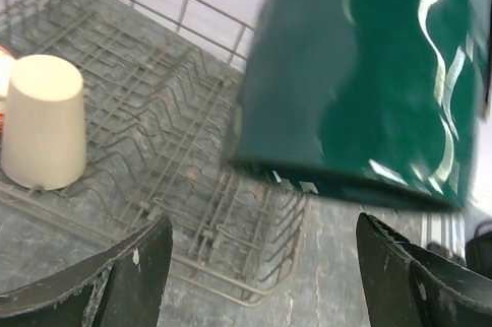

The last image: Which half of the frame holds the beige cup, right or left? left
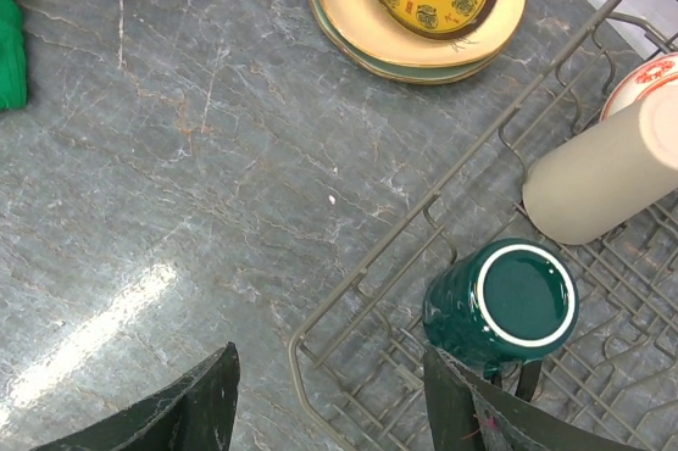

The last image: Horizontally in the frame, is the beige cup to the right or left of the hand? right
